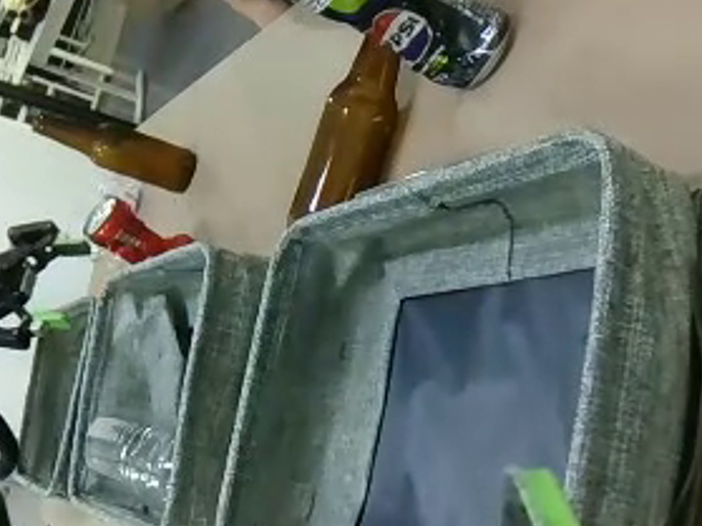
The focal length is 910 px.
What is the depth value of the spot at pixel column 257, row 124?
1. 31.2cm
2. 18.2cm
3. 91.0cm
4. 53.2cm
3
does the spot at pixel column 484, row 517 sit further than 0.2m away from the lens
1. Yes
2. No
1
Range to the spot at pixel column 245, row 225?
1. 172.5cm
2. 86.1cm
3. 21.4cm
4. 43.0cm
2
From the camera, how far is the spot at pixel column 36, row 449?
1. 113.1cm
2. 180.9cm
1
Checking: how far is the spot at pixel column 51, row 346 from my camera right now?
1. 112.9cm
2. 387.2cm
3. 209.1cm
1
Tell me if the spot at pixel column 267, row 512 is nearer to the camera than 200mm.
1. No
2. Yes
1
